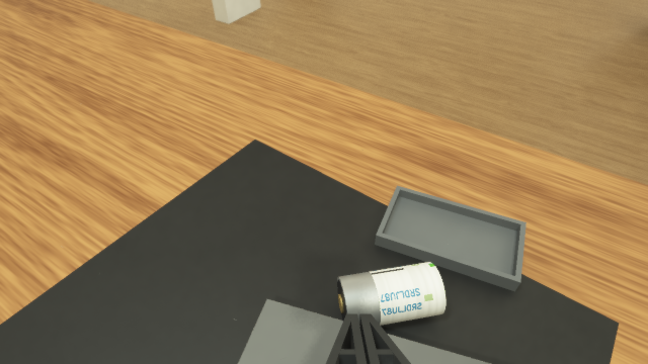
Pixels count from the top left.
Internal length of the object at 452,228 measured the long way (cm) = 9.3
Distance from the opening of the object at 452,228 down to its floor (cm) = 0.8
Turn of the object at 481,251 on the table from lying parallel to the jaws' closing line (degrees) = 23
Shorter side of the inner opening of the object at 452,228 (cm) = 4.9
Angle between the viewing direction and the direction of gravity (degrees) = 45
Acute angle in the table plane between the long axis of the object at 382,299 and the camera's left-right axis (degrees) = 10
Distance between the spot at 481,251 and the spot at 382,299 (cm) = 10.0
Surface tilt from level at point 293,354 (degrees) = 0
